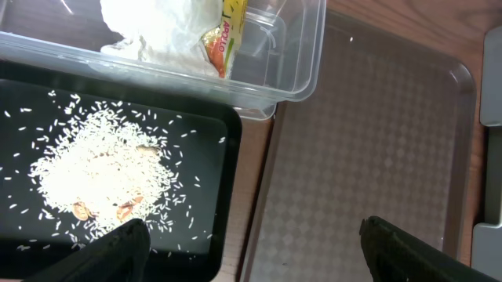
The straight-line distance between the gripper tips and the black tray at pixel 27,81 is 30.5 cm.
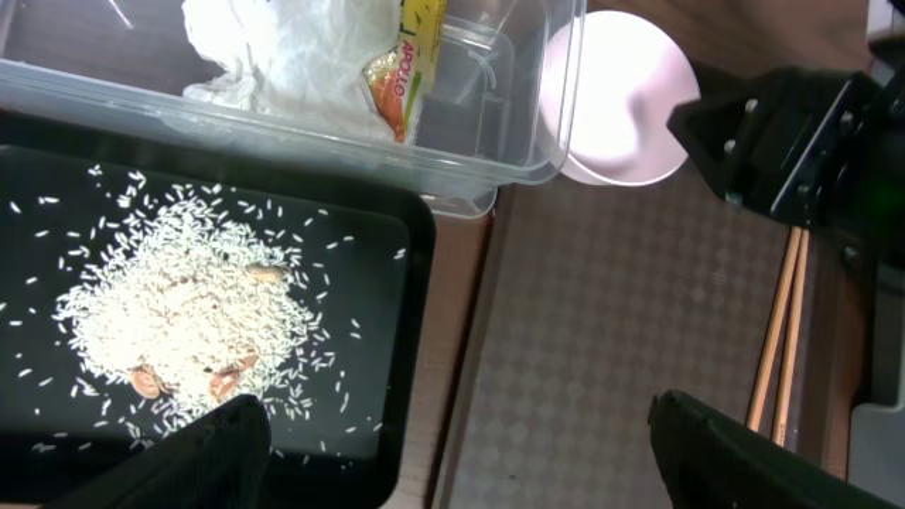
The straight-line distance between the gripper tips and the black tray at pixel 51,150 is 30.6 cm.
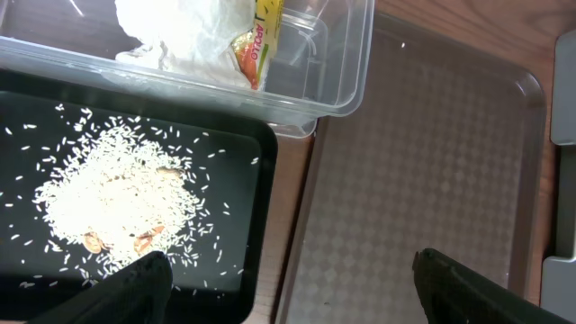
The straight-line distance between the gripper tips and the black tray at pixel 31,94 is 30.5 cm.
